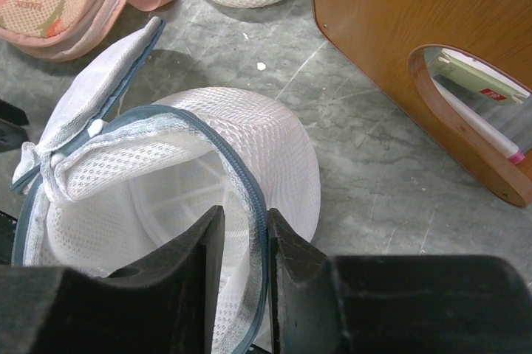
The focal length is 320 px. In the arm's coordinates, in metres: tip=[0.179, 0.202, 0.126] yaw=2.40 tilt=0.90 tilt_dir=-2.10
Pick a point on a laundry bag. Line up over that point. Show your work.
Laundry bag: pixel (123, 178)
Going straight down, the gripper lands at: (285, 198)
Offset right in the image ~ -0.062 m
Offset up in the image ~ 0.017 m
Image right, in the arm's axes = (cos(yaw), sin(yaw)) = (cos(2.40), sin(2.40)) = (-0.737, 0.675)
Image up, in the arm's axes = (-sin(yaw), cos(yaw)) = (-0.675, -0.737)
Move = offset right * image right + offset up * image up = -0.062 * (-0.737, 0.675) + 0.017 * (-0.675, -0.737) = (0.034, -0.054) m
Goal = tip + move = (0.179, 0.202) + (0.034, -0.054) = (0.213, 0.148) m
Length of the move = sqrt(0.034**2 + (-0.054)**2) = 0.064 m
Lined up before the move (within 0.02 m)? 0.064 >= 0.02, so no
